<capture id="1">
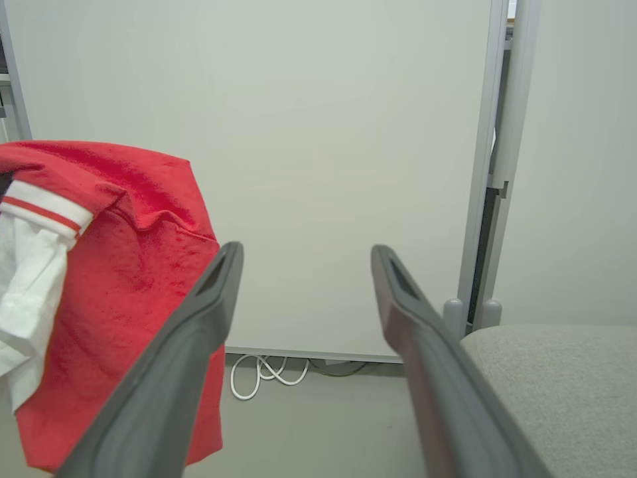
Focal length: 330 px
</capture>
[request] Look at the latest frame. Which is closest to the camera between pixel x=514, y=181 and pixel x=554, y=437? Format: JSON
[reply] {"answer": "pixel x=554, y=437"}
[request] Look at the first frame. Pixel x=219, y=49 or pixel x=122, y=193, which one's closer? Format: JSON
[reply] {"answer": "pixel x=122, y=193"}
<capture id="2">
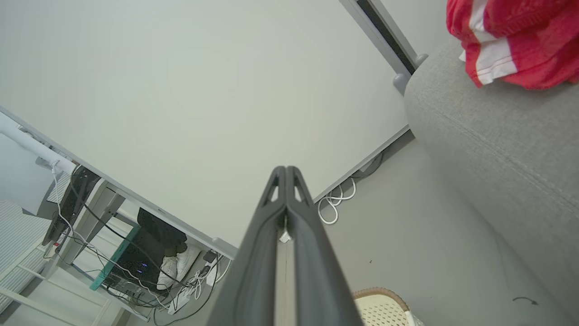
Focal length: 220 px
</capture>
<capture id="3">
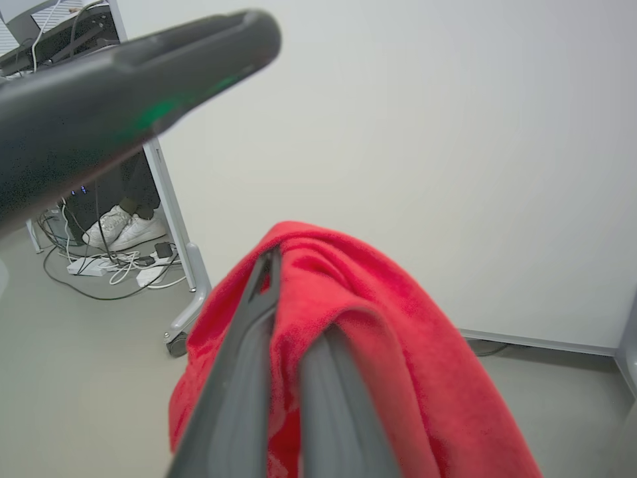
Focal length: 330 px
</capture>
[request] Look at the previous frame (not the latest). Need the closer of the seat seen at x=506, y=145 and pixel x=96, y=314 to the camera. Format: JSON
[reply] {"answer": "seat seen at x=506, y=145"}
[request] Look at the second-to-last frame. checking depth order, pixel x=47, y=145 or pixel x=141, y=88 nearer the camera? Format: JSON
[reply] {"answer": "pixel x=141, y=88"}
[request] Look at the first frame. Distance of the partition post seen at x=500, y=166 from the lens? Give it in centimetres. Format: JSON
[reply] {"answer_cm": 63}
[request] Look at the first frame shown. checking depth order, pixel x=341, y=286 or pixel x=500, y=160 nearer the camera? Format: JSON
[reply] {"answer": "pixel x=500, y=160"}
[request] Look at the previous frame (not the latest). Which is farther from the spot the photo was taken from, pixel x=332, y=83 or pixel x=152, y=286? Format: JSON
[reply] {"answer": "pixel x=152, y=286"}
